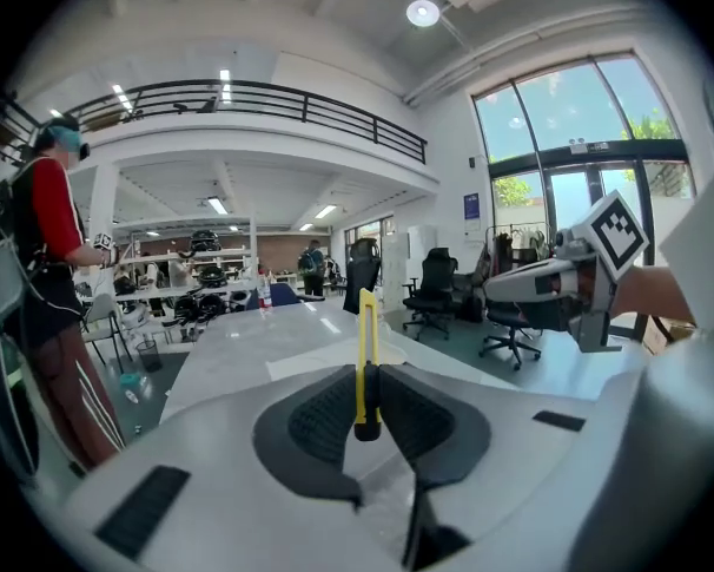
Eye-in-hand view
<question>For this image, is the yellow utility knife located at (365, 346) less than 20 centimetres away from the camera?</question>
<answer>yes</answer>
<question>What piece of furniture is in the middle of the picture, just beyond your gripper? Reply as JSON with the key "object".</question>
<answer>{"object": "table"}</answer>
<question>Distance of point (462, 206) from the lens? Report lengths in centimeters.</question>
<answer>around 282 centimetres</answer>
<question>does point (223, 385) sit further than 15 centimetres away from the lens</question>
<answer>yes</answer>
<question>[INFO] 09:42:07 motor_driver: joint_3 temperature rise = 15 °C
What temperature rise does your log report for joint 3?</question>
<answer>15 °C</answer>
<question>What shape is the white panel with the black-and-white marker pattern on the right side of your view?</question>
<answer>Roughly square</answer>
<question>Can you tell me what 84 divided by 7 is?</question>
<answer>12</answer>
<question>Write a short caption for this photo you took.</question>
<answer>A gripper at work in a bright, high-ceilinged workshop</answer>
